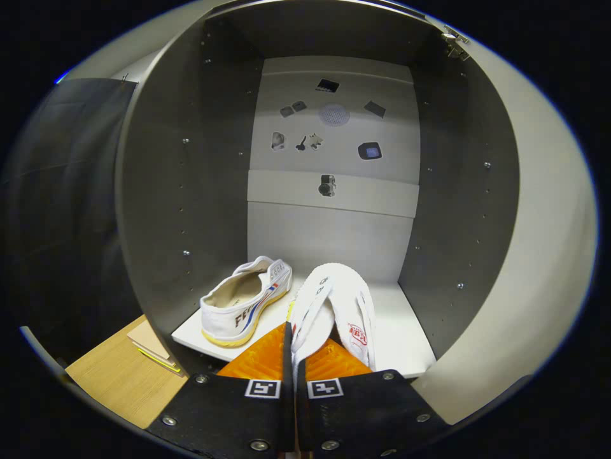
Is the camera closer to the spot at pixel (342, 129) than to the open grey cabinet seen at (163, 191)?
A. Yes
B. No
B.

Identify the one closer to the camera: the yellowish sole seen at (228, 343) or the spot at pixel (325, 111).
A. the spot at pixel (325, 111)
B. the yellowish sole seen at (228, 343)
B.

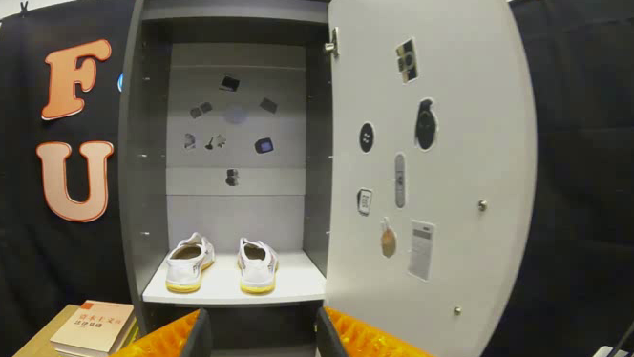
Is the camera closer to the open-doored cabinet seen at (136, 161) than to the pale grey door seen at (450, 47)?
A. Yes
B. No
B.

Identify the one closer to the camera: the spot at pixel (467, 277) or the spot at pixel (271, 186).
A. the spot at pixel (467, 277)
B. the spot at pixel (271, 186)
A.

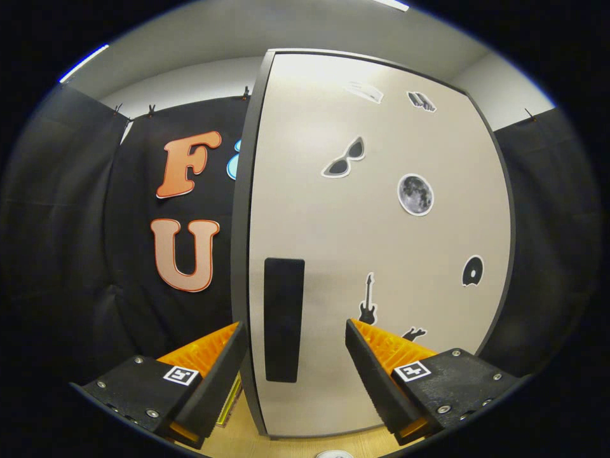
Is the camera closer to the cabinet door seen at (381, 254) than to the spot at pixel (189, 328)?
A. Yes
B. No
A.

Identify the one closer to the camera: the spot at pixel (115, 254) or the spot at pixel (328, 314).
A. the spot at pixel (115, 254)
B. the spot at pixel (328, 314)
B.

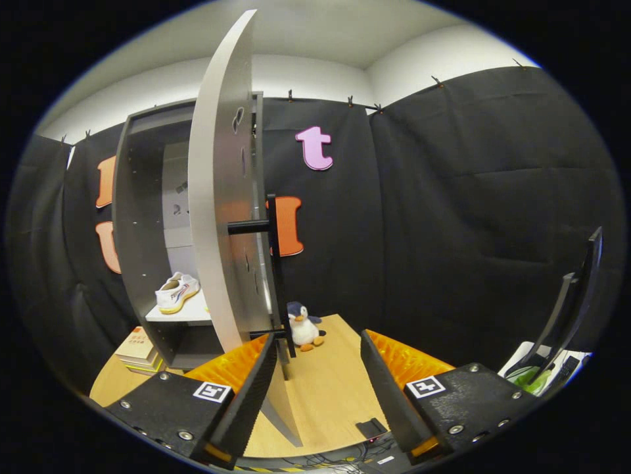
Is the camera closer to the spot at pixel (373, 138) than to the spot at pixel (436, 259)?
A. Yes
B. No
B.

